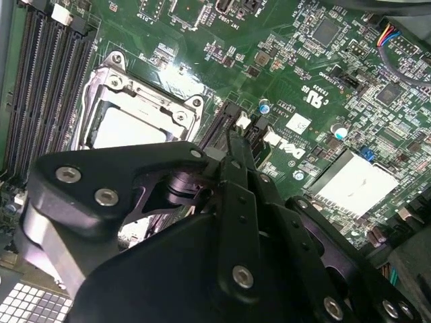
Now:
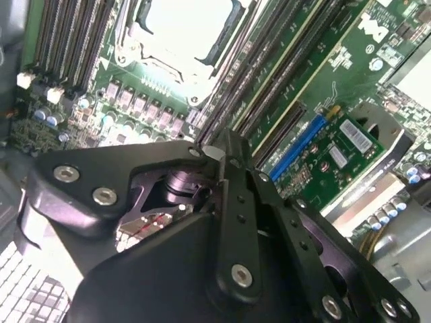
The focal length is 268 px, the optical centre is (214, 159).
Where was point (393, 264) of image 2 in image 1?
out of view
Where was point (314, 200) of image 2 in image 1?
hidden
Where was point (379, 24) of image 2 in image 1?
[296, 147]
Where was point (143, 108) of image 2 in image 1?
hidden
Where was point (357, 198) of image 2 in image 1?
hidden
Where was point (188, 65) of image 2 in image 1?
hidden
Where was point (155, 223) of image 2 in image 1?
hidden
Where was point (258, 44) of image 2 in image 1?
hidden
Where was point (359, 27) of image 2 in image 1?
[280, 148]
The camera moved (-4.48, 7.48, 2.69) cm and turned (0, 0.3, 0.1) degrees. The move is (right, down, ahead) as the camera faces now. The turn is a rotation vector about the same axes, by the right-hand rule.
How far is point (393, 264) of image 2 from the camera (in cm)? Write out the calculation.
In image 1: out of view, so can't triangulate
Depth by eye ≈ 22.5 cm
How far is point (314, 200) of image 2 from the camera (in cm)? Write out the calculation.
In image 1: hidden, so can't triangulate
Depth by eye ≈ 16.0 cm
